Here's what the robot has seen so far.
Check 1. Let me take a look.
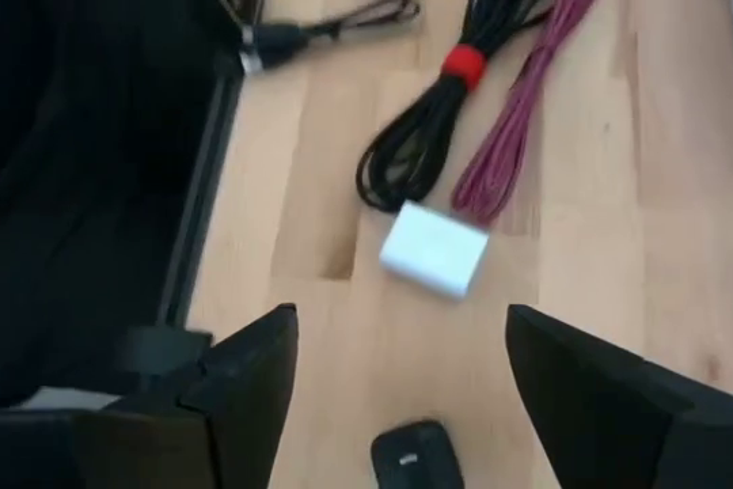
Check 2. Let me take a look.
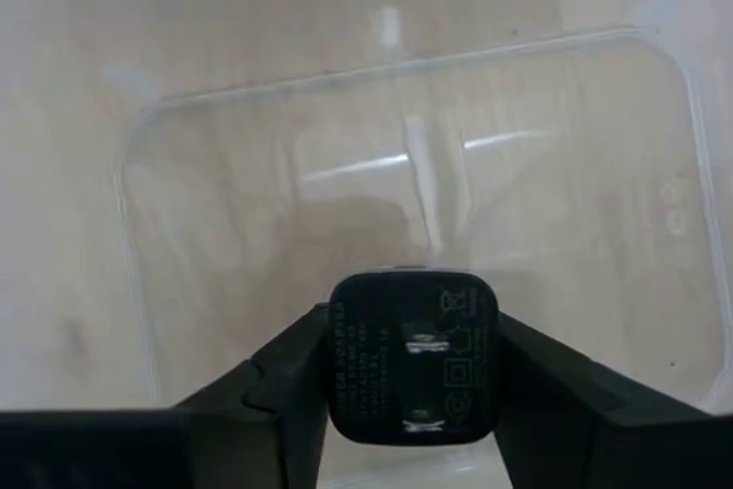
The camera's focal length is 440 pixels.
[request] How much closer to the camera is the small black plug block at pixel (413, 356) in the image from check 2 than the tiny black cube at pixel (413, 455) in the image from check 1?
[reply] 97 millimeters
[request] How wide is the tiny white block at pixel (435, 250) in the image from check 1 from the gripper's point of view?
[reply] About 44 millimeters
